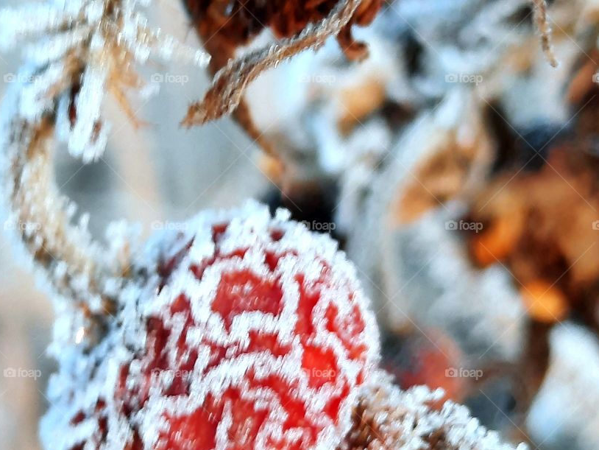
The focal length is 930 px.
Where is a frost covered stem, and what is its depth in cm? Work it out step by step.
Pixel: (43, 208)
Endpoints: (4, 101), (93, 316)
Span in pixels = √((93 - 4)² + (316 - 101)²) = 233 px
Real span ≈ 1.1 cm
Distance = focal length · real span / span in pixels = 930 · 1.1 / 233 = 4.4 cm
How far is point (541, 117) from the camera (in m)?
0.048
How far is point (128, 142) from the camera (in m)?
0.045
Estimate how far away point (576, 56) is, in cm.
4.8
